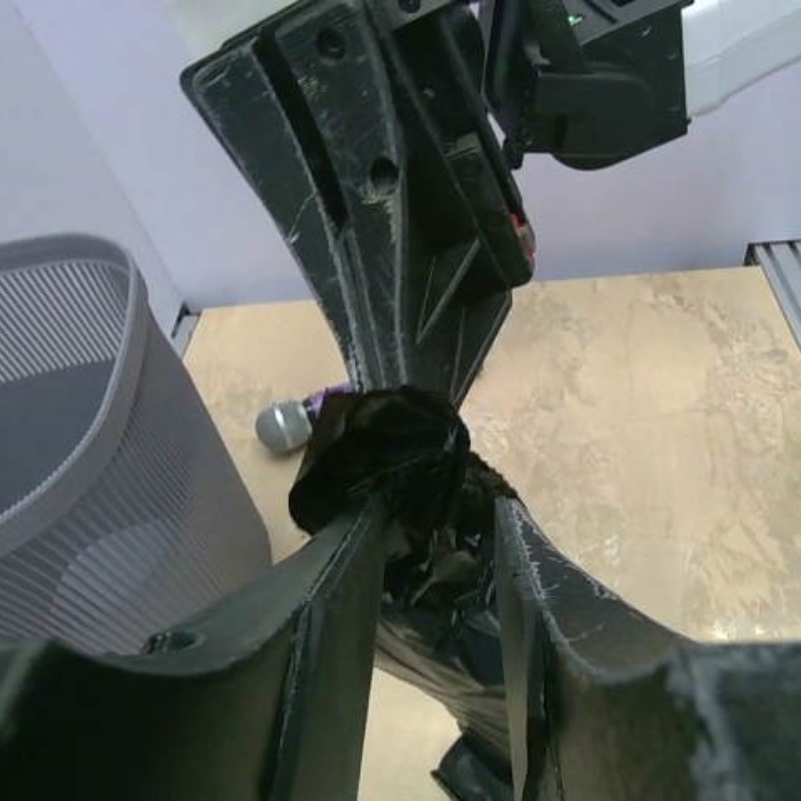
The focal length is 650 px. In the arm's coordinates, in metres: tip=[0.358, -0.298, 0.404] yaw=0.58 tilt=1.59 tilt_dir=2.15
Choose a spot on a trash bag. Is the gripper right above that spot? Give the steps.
Trash bag: at (397, 443)
Going straight down, the gripper lands at: (446, 543)
Offset right in the picture ≈ -0.007 m
Offset up in the picture ≈ 0.012 m
Picture right, in the arm's axes = (cos(yaw), sin(yaw)) = (cos(0.58), sin(0.58)) = (0.836, 0.548)
Picture up, in the arm's axes = (-sin(yaw), cos(yaw)) = (-0.548, 0.836)
Move = offset right × picture right + offset up × picture up = -0.007 × (0.836, 0.548) + 0.012 × (-0.548, 0.836) = (-0.012, 0.006) m
Goal = tip + move = (0.358, -0.298) + (-0.012, 0.006) = (0.346, -0.292) m
Length of the move = √((-0.012)² + 0.006²) = 0.013 m
Lined up (within 0.02 m)? 0.013 < 0.02, so yes
